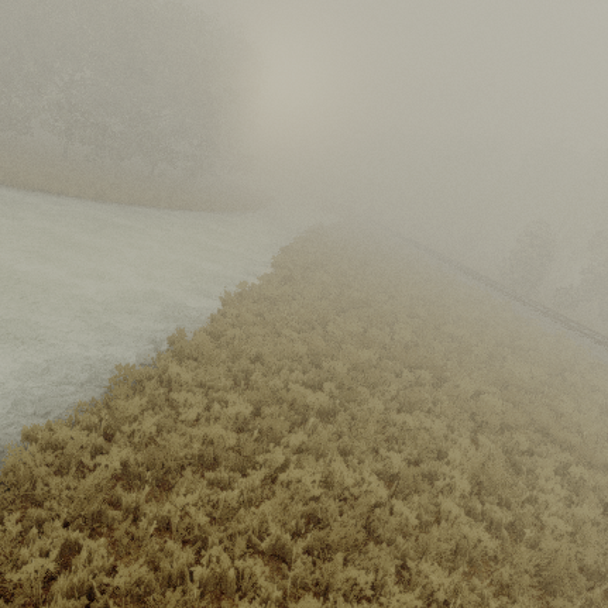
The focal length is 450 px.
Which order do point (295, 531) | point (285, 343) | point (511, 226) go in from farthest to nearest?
point (511, 226)
point (285, 343)
point (295, 531)

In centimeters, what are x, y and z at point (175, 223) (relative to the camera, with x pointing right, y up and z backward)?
(-768, 482, -2723)

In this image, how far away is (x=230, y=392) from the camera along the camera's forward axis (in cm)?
924

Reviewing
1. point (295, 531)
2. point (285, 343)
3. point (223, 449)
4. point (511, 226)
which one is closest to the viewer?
point (295, 531)

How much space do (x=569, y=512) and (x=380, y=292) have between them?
13.5m

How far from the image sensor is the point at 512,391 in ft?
42.8

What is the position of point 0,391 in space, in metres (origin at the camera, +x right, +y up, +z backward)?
(-5.40, -1.56, -8.18)

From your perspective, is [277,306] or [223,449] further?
[277,306]

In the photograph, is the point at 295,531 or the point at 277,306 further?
the point at 277,306

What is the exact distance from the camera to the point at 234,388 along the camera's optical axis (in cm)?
979

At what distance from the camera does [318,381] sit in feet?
35.8

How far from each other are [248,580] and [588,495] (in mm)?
6838

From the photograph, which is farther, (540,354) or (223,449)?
(540,354)

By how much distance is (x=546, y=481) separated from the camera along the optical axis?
8.99 metres

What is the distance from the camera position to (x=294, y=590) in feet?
18.5

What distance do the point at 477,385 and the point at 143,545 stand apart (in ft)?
34.0

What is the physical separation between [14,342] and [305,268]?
1392 cm

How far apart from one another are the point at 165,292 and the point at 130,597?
11.4m

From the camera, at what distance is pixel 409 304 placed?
21445 mm

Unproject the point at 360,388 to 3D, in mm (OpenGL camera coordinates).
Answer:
(1283, -1914, -10185)

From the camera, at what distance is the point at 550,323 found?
80.9 feet

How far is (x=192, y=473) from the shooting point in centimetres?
718

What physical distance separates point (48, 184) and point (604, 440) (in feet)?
90.8
